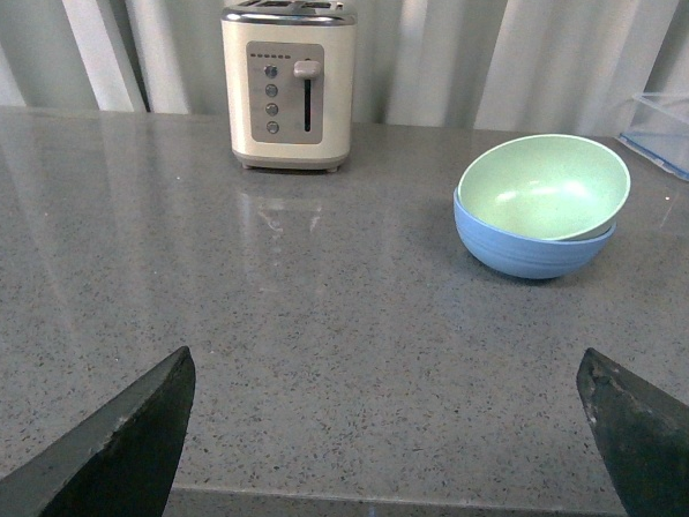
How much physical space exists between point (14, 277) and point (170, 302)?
14.2 centimetres

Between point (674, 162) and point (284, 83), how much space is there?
563 mm

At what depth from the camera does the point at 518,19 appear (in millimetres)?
708

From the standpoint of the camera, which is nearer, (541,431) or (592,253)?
(541,431)

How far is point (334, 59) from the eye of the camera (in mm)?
507

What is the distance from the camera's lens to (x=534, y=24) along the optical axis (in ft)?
2.342

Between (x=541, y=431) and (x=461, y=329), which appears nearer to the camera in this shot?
(x=541, y=431)

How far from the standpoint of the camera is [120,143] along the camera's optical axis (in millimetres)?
678

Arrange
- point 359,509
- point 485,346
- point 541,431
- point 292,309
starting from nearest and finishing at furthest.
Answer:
point 359,509, point 541,431, point 485,346, point 292,309

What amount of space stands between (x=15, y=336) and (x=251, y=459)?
0.661 feet

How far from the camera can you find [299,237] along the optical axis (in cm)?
45.3

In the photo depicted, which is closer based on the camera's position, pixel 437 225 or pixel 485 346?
pixel 485 346

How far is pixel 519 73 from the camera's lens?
75.7 centimetres

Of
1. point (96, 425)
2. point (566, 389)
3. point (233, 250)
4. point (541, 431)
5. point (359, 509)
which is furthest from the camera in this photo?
point (233, 250)

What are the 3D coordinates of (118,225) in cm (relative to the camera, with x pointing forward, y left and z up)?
(46.0, 22.8, 3.3)

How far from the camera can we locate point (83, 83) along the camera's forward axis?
79.7cm

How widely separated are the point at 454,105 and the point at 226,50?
43.3 cm

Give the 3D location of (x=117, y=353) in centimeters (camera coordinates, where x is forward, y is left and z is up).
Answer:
(30.6, 15.3, -6.4)

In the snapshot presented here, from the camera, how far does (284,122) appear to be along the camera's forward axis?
0.537 metres

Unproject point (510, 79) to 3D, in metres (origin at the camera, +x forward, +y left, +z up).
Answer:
(0.762, -0.273, 0.295)

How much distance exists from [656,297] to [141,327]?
416 mm

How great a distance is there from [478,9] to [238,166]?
451mm

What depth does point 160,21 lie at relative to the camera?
728 mm
